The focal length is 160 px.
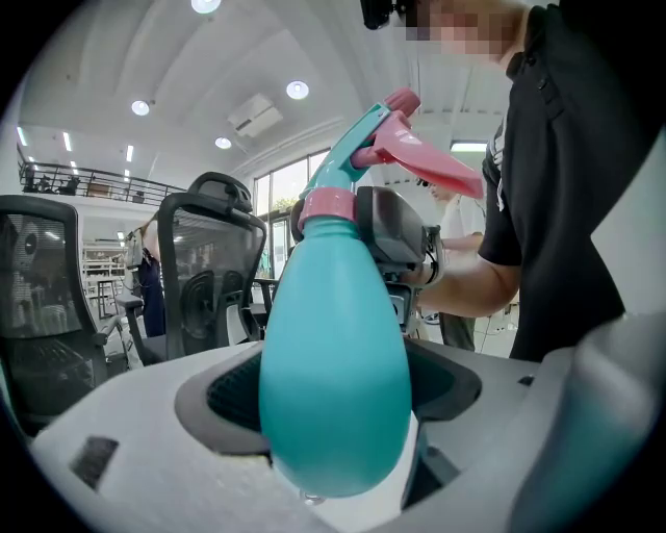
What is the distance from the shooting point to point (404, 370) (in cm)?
7.0

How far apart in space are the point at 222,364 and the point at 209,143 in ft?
20.902

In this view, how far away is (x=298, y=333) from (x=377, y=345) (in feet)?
0.126

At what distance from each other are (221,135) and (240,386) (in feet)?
20.343

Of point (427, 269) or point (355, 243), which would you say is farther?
point (427, 269)

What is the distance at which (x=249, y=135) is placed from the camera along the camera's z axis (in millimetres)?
3816

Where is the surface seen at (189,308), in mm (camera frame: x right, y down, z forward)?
(-494, 150, 420)

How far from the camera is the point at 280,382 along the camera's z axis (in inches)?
2.55

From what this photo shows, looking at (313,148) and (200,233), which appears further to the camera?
(313,148)

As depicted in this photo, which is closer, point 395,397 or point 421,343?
point 395,397

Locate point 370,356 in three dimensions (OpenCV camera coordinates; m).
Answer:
(0.018, 0.042, 0.065)

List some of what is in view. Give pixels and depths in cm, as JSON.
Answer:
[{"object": "teal spray bottle", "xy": [333, 355], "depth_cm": 6.4}]

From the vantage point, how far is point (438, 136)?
1.628 meters

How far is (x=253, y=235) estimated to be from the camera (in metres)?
0.682

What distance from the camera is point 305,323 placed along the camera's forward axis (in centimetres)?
7.2

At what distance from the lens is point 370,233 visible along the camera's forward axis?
64mm

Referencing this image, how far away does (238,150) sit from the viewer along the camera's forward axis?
4.308m
